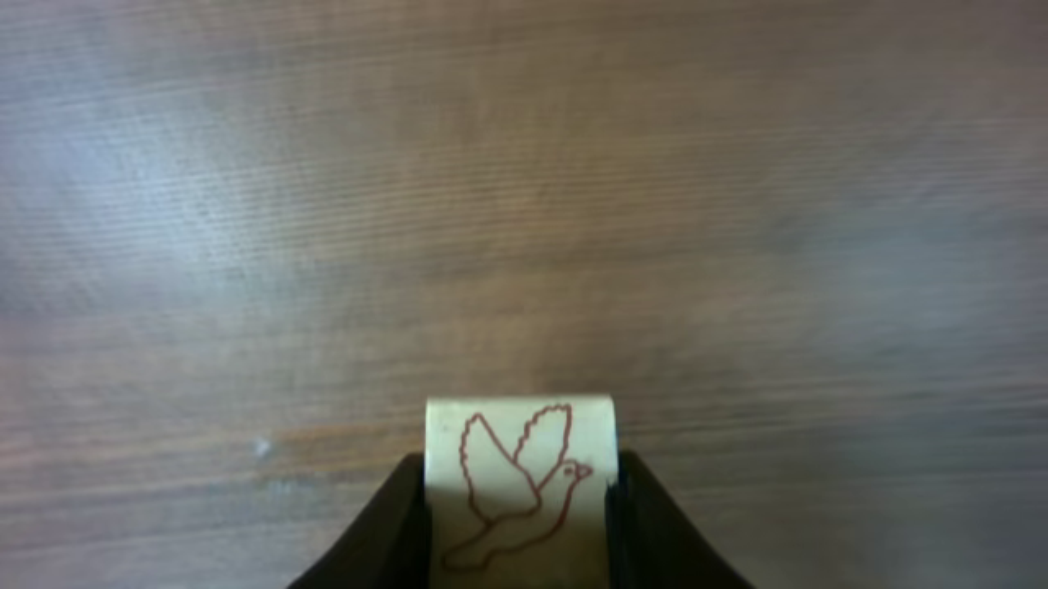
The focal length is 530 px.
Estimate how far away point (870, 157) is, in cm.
14.6
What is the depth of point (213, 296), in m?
0.14
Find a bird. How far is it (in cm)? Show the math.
Pixel: (529, 476)
Endpoints: (465, 481), (570, 498)
Size in pixels = sqrt((570 - 465)**2 + (498 - 481)**2) = 106 px
Physical size ~ 1.7 cm
Distance from the camera = focal length * physical size / size in pixels = 530 * 1.7 / 106 = 8.5 cm
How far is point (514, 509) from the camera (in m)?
0.08
